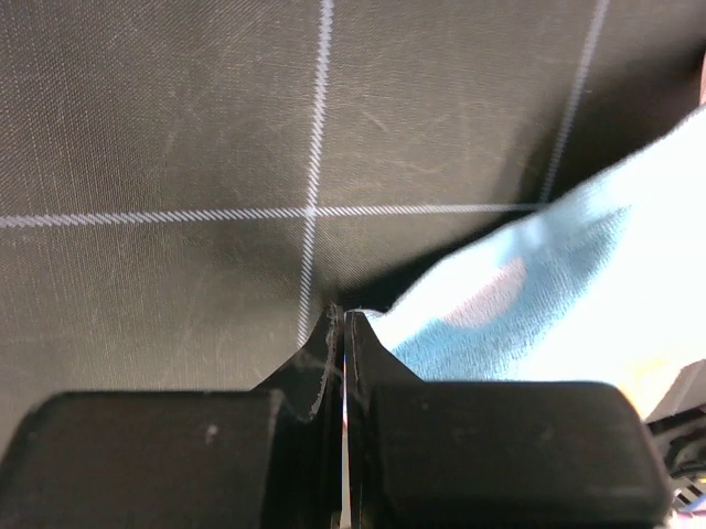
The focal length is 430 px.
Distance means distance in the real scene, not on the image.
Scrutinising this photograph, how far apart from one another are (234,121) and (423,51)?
0.209 ft

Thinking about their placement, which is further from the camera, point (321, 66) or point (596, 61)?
point (596, 61)

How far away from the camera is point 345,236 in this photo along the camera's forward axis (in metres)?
0.155

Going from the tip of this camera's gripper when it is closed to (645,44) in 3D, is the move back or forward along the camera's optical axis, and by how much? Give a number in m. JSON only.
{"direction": "forward", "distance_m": 0.021}

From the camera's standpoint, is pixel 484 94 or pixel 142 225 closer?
pixel 142 225

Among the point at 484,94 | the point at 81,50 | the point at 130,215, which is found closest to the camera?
the point at 81,50

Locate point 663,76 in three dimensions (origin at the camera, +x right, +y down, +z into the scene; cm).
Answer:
(13.2, -8.1, 18.2)

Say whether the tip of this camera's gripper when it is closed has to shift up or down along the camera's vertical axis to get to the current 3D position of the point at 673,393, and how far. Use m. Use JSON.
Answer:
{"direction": "down", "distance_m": 0.079}

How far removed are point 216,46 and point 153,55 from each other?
16 millimetres

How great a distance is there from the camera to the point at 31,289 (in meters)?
0.122

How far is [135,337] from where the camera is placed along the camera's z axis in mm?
140

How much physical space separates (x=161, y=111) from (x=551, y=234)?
0.141 m

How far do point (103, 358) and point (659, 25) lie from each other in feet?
0.785

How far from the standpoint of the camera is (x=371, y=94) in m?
0.136

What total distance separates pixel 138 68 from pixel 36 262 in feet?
0.198

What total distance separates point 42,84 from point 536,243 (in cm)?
16.4

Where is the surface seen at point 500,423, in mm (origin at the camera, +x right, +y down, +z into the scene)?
(11, 12, 32)

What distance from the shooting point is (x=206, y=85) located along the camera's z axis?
4.60 inches

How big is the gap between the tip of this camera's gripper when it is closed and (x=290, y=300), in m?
0.022

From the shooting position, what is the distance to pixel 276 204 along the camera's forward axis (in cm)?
14.0

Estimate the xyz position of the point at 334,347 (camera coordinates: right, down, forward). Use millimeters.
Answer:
(-5, 20, 105)

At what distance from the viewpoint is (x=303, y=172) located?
13.8 centimetres

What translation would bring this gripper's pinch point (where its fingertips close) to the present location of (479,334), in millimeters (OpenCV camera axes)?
(50, 7, 13)

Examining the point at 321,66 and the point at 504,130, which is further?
the point at 504,130

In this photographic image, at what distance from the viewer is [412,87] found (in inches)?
5.53

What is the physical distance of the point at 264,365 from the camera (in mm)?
165

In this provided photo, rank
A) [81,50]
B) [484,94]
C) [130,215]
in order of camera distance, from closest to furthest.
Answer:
[81,50]
[130,215]
[484,94]
